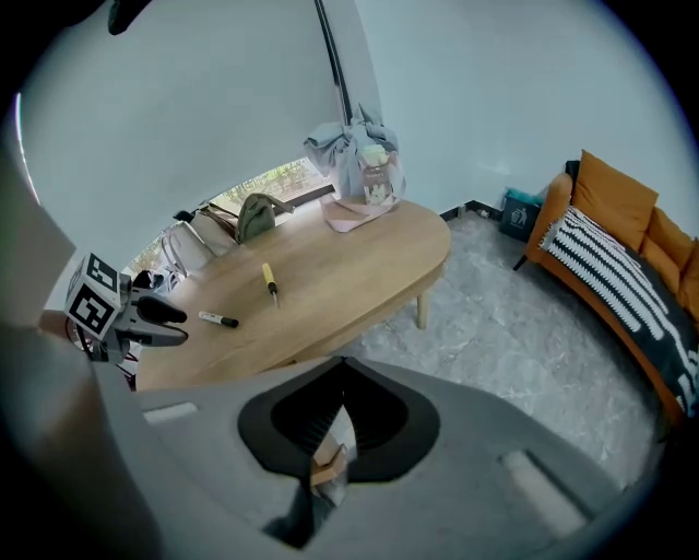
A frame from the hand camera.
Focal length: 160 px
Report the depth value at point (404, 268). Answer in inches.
11.7in, roughly.

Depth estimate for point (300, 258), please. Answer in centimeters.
Roughly 38.8cm.

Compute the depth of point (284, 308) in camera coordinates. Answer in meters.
Roughly 0.289m from the viewpoint.

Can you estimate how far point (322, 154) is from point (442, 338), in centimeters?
Estimated: 89.5cm.

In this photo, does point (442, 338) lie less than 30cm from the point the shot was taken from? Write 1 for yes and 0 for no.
0

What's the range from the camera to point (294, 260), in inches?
Estimated at 15.3in.

